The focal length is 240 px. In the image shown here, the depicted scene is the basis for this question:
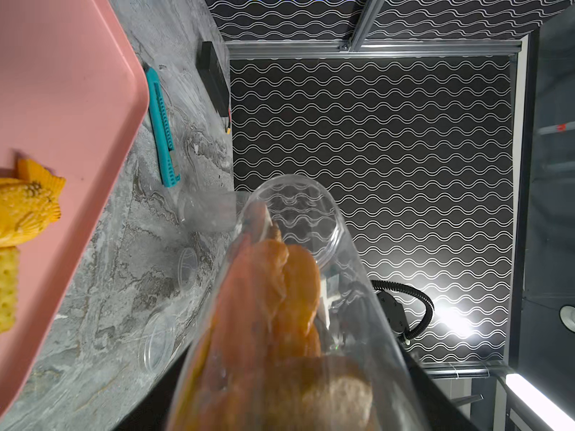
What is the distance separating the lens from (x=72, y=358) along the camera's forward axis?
0.21 meters

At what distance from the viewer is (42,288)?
0.595ft

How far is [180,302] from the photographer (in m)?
0.41

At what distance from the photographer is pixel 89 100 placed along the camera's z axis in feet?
0.71

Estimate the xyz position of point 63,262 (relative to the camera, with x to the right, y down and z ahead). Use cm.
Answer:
(-17.0, 3.3, 19.3)

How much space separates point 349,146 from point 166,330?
2.199 feet

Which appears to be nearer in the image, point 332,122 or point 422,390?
point 422,390

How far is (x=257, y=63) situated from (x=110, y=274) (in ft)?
2.40

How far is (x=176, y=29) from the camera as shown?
15.16 inches

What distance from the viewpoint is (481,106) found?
75.0cm

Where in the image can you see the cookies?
[275,298]

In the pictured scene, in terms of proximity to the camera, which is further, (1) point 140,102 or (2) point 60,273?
(1) point 140,102

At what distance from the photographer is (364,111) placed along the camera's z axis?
766mm

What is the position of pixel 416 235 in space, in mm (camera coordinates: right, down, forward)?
(432, 60, 792)

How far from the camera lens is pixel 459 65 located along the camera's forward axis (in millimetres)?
743

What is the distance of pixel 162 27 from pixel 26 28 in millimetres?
221

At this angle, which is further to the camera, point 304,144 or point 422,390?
point 304,144

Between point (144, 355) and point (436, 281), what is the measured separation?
839 mm
